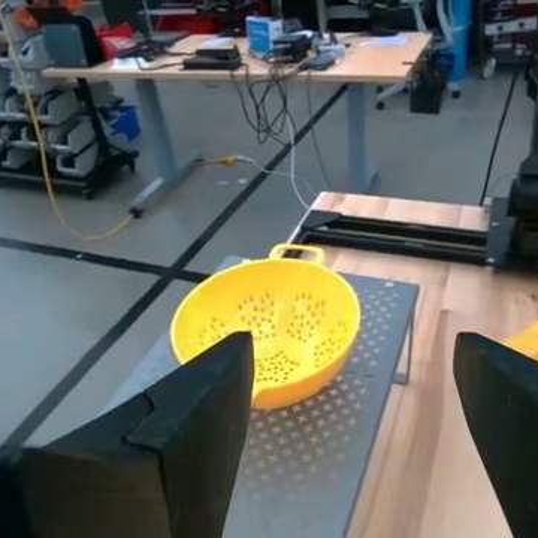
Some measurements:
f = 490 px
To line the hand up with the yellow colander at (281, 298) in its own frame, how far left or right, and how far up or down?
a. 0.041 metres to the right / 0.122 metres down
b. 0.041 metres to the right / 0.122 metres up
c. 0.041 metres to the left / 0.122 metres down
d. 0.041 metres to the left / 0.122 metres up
c. 0.041 metres to the left / 0.122 metres down
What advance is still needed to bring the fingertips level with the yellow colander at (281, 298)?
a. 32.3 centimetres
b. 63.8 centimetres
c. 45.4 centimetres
a. 32.3 centimetres
